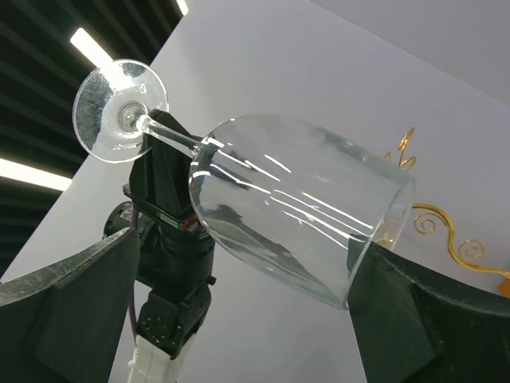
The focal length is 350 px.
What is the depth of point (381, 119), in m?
0.763
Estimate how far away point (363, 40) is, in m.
0.789
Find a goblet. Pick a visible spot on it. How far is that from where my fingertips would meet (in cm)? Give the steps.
Where the fingertips would meet: at (238, 233), depth: about 14.9 cm
Goblet: at (300, 197), depth: about 13.3 cm
Ahead = object depth - fingertip depth = 13.3 - 14.9 = -1.6 cm
Right of the fingertips: about 2.4 cm
Down from the fingertips: about -1.6 cm
Total distance = sqrt(ahead^2 + right^2 + down^2) = sqrt((-1.6)^2 + 2.4^2 + (-1.6)^2) = 3.3 cm
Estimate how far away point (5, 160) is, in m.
1.991
